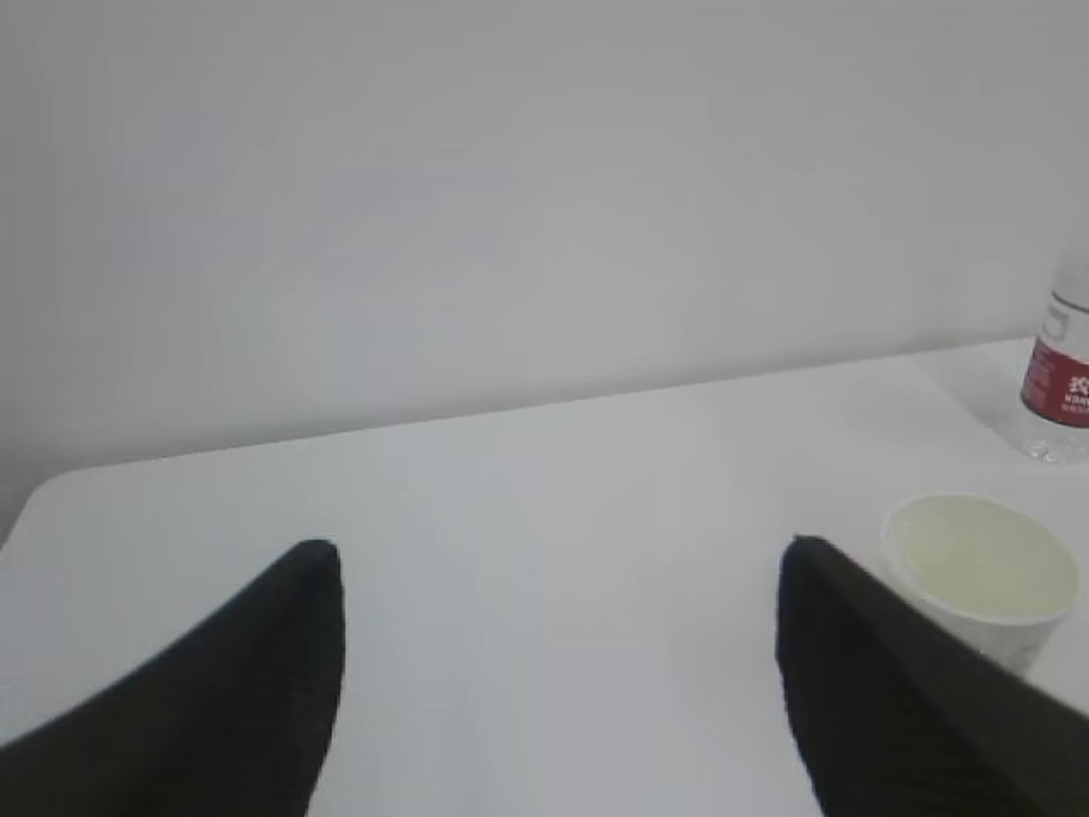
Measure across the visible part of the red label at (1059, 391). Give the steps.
Physical span ≈ 4.6 cm
Endpoints: (1051, 418), (1070, 358)
Span in the image = √((1070 - 1051)² + (418 - 358)²) = 63 px
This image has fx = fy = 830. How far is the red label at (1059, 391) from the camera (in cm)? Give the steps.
Distance from the camera = focal length · physical span / span in the image = 830 · 4.6 / 63 = 60.6 cm
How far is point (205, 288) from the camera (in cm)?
62.8
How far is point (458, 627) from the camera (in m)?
0.51
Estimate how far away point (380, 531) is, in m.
0.59
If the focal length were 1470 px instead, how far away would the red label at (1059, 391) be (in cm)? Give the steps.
Distance from the camera = focal length · physical span / span in the image = 1470 · 4.6 / 63 = 107.3 cm
